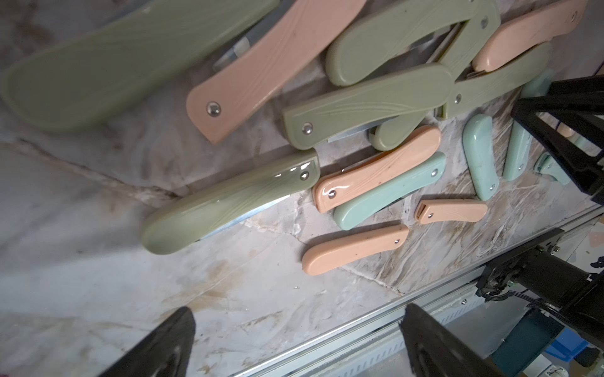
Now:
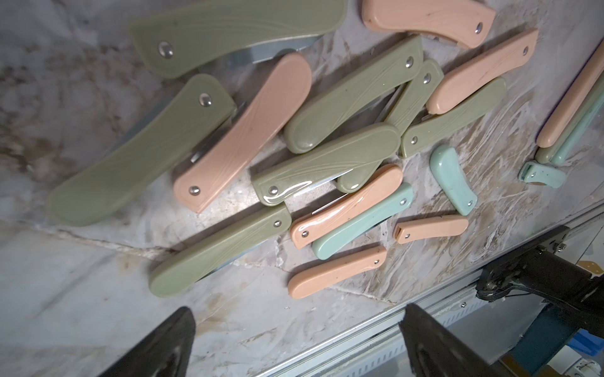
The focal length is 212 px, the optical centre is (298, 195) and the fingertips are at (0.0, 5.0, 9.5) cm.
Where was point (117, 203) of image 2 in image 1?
[107, 105]
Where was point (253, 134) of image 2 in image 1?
[295, 44]
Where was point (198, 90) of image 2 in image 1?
out of view
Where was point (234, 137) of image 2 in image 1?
[273, 40]
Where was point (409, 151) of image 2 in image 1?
[451, 111]
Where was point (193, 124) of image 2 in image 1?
[225, 8]
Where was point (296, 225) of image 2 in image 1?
[323, 182]
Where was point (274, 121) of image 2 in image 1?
[321, 32]
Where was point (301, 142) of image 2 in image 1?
[347, 70]
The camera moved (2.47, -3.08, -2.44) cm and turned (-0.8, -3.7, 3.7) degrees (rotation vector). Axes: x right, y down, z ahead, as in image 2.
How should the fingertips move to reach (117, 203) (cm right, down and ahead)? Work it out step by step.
Match in image 1: (107, 105)
Lens distortion: small
Corrected for the turn = (107, 105) rotated by (0.8, 3.7, -3.7) degrees = (124, 118)
Parallax in y = 118 - 203 = -85 px
Pixels from centre = 118 - 195 = -77 px
Depth = (focal length * move down - pixels from centre * move ahead) / parallax = (212 * (-3.08) - (-77) * (-2.44)) / (-85) = (-652.96 - 187.88) / (-85) = -840.84 / (-85) = 9.9 cm
Right of the camera = (x - centre x) * depth / focal length = (117 - 298) * 9.9 / 212 = -8.5 cm
Down from the camera = (y - centre y) * depth / focal length = (203 - 195) * 9.9 / 212 = 0.4 cm
Offset = (right, down, depth) - fingertips = (-8.5, 0.4, 9.9) - (0.0, 5.0, 9.5) = (-8.5, -4.6, 0.4) cm
Between the fingers? no
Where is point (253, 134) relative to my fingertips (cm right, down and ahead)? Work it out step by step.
Match in image 1: (295, 44)
Lens distortion: small
Corrected for the turn = (295, 44) rotated by (0.8, 3.7, -3.7) degrees = (299, 40)
Parallax in y = 40 - 134 = -94 px
Pixels from centre = 40 - 195 = -155 px
Depth = (focal length * move down - pixels from centre * move ahead) / parallax = (212 * (-3.08) - (-155) * (-2.44)) / (-94) = (-652.96 - 378.2) / (-94) = -1031.16 / (-94) = 11.0 cm
Right of the camera ~ -2.3 cm
Down from the camera ~ -3.0 cm
Offset = (right, down, depth) - fingertips = (-2.3, -3.0, 11.0) - (0.0, 5.0, 9.5) = (-2.3, -8.0, 1.5) cm
Between the fingers? no
